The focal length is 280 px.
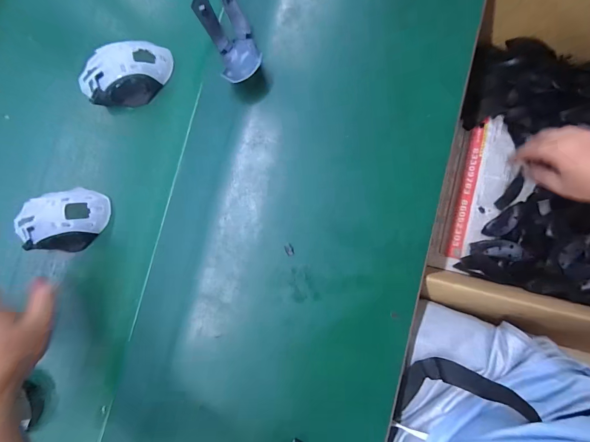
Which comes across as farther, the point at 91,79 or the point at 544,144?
the point at 544,144

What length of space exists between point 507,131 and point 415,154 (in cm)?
31.8

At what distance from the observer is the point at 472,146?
0.521 meters

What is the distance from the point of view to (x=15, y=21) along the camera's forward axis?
0.505 m

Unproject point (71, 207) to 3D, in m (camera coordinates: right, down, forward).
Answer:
(-0.264, -0.016, 0.336)

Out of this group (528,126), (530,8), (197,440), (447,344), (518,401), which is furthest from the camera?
(528,126)

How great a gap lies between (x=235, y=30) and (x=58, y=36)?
476mm

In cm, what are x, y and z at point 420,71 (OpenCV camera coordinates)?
(14.5, -17.4, 33.0)

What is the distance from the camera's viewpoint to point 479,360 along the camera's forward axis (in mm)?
326

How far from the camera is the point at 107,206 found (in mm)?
351

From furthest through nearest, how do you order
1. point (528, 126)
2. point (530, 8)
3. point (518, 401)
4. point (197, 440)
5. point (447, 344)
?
1. point (528, 126)
2. point (530, 8)
3. point (197, 440)
4. point (447, 344)
5. point (518, 401)

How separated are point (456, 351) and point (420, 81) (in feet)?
1.035

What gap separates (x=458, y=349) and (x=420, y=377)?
0.182 ft

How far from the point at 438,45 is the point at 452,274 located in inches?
14.13

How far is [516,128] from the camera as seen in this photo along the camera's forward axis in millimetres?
500

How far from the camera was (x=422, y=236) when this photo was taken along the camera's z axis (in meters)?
0.309

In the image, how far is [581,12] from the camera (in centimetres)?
40.5

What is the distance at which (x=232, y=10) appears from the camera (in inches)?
13.37

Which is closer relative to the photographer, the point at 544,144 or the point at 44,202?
the point at 44,202

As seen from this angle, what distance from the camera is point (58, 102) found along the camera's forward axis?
576mm

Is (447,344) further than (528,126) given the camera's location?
No

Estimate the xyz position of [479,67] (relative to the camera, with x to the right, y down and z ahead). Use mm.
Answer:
(316, -262, 486)

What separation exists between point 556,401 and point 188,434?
41.9 cm
